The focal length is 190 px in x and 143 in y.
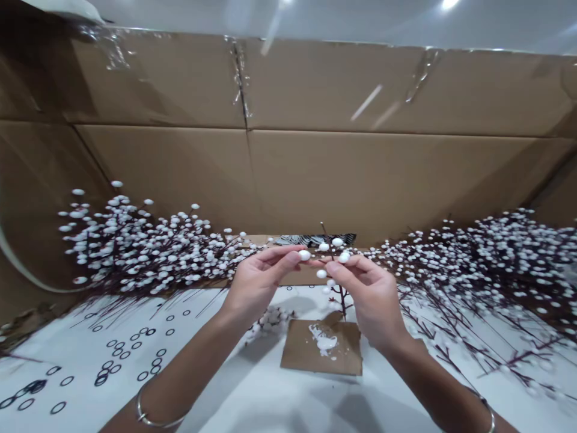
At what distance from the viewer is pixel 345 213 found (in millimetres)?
536

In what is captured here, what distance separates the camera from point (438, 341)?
0.310 meters

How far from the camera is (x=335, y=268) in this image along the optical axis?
0.645 feet

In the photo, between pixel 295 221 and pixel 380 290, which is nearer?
pixel 380 290

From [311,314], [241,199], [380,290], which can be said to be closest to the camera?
[380,290]

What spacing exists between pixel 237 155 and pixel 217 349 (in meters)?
0.451

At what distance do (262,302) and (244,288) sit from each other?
0.032 m

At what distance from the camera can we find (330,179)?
1.567 ft

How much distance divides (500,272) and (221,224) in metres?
0.736

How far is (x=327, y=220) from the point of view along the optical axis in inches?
21.74

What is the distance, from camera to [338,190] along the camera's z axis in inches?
19.52

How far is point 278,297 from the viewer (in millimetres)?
432

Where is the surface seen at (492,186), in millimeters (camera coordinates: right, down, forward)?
(553, -109, 456)

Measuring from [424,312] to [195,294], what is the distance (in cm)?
52.4

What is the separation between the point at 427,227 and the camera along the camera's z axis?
55.6cm

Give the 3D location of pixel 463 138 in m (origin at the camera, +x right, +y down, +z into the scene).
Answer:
(0.396, -0.235, 0.390)

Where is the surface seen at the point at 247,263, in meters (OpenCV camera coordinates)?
(-0.049, 0.078, 0.241)

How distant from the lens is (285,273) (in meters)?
0.220

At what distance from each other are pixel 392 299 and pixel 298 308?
286 mm

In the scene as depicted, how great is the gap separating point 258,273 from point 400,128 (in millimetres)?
472

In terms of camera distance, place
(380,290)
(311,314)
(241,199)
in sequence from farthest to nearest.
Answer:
(241,199) → (311,314) → (380,290)

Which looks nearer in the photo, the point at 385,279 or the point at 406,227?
the point at 385,279

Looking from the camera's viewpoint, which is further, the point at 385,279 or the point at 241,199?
the point at 241,199
